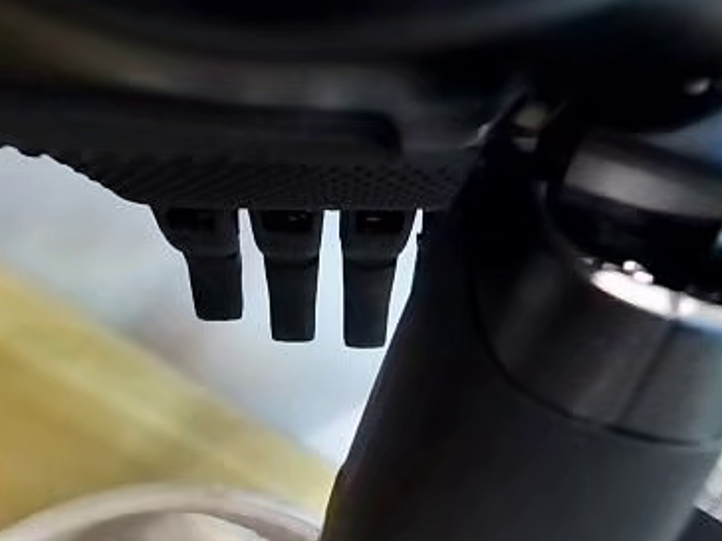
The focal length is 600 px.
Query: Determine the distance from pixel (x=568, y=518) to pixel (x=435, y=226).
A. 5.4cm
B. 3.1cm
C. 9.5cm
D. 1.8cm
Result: B
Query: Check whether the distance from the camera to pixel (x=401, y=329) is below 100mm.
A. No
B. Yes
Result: B
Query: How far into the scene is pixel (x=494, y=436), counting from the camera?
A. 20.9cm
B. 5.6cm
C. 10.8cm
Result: B
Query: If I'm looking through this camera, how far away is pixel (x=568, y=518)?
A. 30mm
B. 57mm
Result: B
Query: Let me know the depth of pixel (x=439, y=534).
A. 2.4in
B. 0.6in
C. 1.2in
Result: A
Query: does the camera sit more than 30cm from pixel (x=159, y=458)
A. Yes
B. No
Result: B
